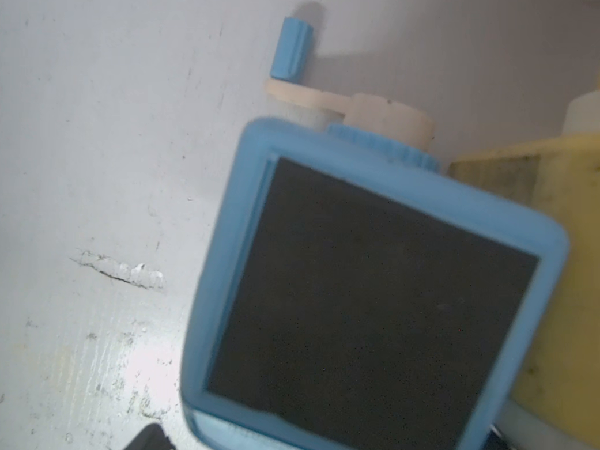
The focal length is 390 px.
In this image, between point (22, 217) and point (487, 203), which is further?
point (22, 217)

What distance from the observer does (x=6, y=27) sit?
138 mm

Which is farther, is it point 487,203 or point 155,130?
point 155,130

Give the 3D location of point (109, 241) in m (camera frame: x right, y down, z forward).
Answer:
(-0.078, 0.006, 0.152)

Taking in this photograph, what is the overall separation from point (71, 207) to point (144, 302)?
0.154 feet

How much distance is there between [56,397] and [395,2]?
0.667 ft

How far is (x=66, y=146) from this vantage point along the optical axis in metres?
0.146

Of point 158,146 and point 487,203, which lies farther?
point 158,146

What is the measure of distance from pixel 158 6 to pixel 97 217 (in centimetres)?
8.0

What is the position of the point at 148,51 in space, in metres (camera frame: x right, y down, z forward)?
(-0.057, -0.061, 0.140)

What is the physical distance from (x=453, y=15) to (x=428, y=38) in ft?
0.034

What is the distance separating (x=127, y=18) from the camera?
0.138 metres

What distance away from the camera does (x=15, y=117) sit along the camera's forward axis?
0.144 meters

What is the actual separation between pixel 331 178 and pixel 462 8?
109 millimetres

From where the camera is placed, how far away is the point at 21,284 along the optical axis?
15.5cm

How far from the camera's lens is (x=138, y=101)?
143mm

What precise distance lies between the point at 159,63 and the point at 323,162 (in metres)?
0.107

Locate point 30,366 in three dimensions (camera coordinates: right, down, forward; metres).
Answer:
(-0.119, 0.058, 0.162)

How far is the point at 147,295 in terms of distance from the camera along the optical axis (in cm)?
15.6

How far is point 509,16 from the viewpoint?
0.454 ft

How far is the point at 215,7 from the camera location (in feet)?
0.452
